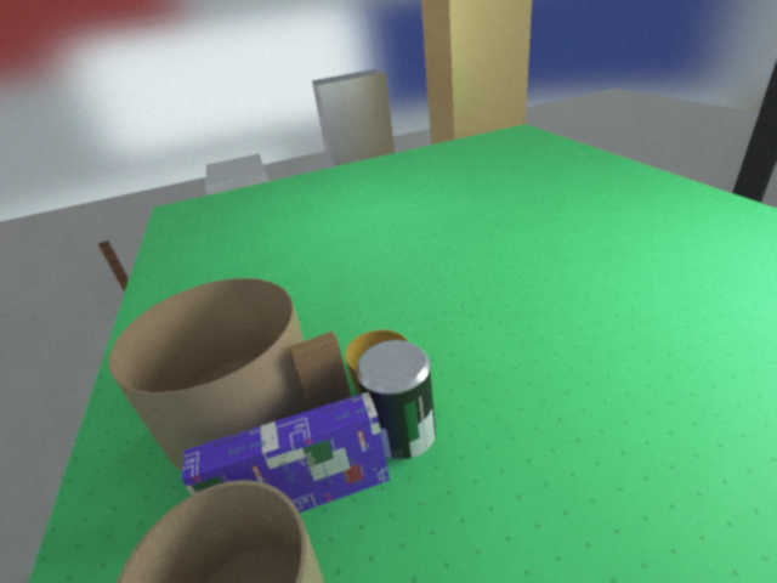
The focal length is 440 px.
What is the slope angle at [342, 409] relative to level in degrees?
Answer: 0°
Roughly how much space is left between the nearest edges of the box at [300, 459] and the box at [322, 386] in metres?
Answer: 0.059 meters
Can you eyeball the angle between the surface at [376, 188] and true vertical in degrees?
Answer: 90°
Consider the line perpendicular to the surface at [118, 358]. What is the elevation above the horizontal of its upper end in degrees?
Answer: 0°
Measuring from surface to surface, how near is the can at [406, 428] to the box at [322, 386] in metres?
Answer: 0.026 meters
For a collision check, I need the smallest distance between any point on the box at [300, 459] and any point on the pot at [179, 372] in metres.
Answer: 0.037 meters
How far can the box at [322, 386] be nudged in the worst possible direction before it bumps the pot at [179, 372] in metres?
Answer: 0.005 meters
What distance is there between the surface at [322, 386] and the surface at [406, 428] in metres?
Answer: 0.105 meters
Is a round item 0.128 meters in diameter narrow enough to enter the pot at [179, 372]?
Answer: yes
